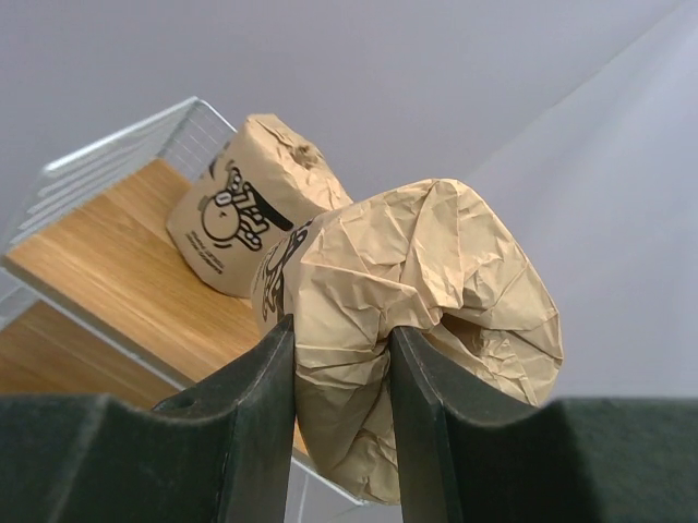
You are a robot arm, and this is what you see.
(1) Give the depth of the point at (457, 397) relative to the camera.
Solution: About 76 mm from the camera.
(2) Please report the distance between the lens and the point at (611, 332).
Solution: Estimated at 462 mm.
(3) need distance the point at (457, 397) to the point at (175, 149)
Solution: It comes to 391 mm.
(4) For the point at (236, 35) and the point at (175, 149), which is farther from the camera?
Solution: The farther one is the point at (236, 35).
(5) Please tell me the depth of the point at (469, 341) as seen from the camera.
Solution: Its depth is about 149 mm.
